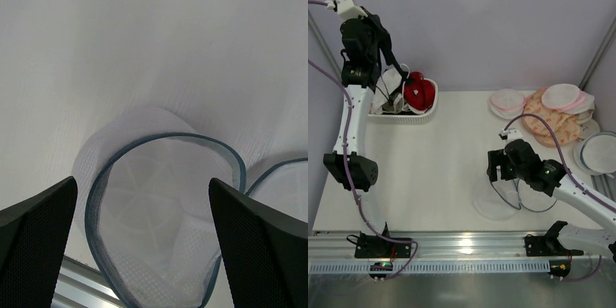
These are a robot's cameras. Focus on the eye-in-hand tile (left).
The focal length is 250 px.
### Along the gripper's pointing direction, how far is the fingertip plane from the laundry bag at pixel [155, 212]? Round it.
5 centimetres

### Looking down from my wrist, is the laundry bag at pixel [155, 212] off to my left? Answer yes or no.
no

